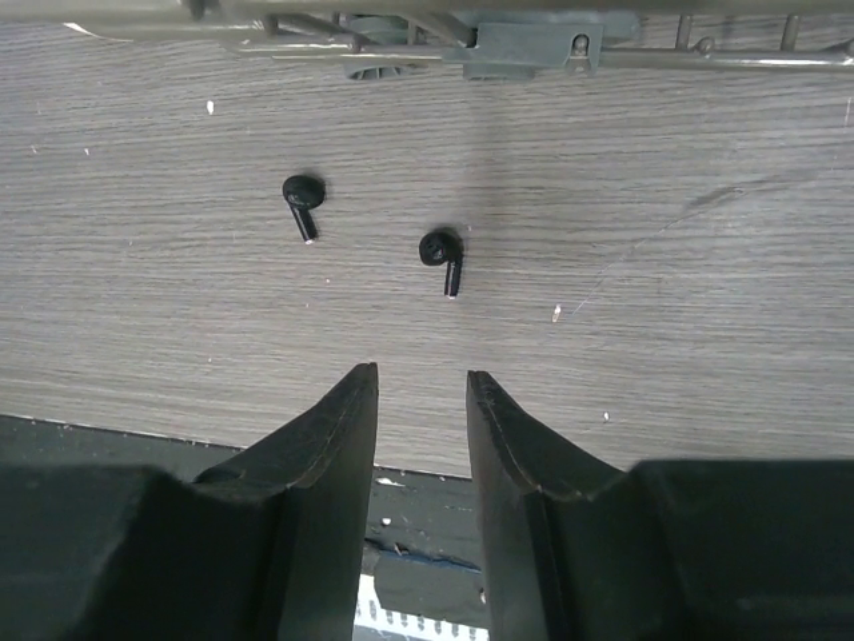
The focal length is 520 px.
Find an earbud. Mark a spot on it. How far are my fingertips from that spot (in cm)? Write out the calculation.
Where the fingertips would meet: at (419, 383), depth ≈ 14.9 cm
Earbud: at (441, 247), depth ≈ 22.7 cm
Forward = object depth − fingertip depth = 22.7 − 14.9 = 7.8 cm
Right of the fingertips ≈ 0.8 cm
Down from the fingertips ≈ -4.9 cm
Total distance = √(forward² + right² + down²) = √(7.8² + 0.8² + (-4.9)²) = 9.2 cm
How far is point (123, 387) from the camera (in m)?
0.322
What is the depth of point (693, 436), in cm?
23.8
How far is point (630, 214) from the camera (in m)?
0.211
